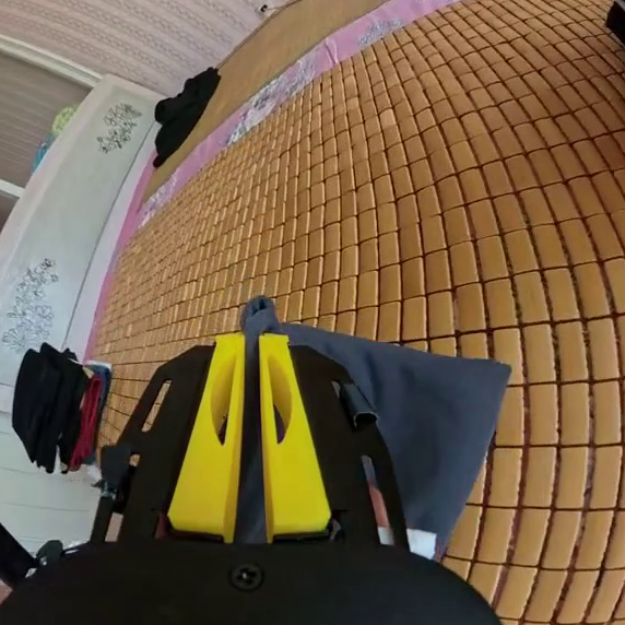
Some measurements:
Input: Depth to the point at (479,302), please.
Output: 21.8 cm
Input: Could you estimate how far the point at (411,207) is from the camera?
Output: 29.4 cm
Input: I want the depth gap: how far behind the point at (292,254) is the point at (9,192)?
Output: 49.6 cm
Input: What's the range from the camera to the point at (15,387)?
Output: 56.7 cm
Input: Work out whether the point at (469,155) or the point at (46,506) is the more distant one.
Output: The point at (46,506)
